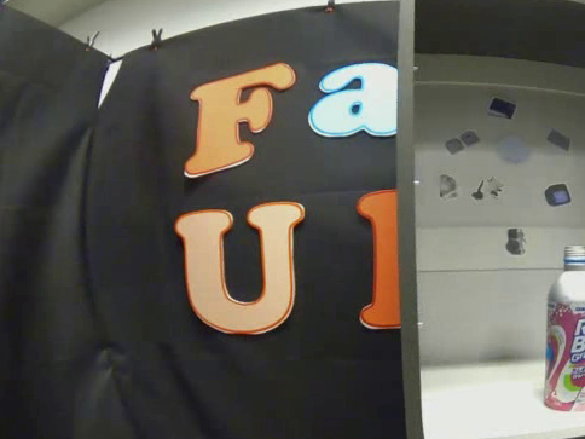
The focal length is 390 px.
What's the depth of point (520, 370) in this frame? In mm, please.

428

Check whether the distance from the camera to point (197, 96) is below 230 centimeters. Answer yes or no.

Yes

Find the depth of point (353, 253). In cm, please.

77.7

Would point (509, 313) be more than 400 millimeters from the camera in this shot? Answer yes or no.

Yes

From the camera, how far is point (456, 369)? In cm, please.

48.6

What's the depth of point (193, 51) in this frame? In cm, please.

104.8

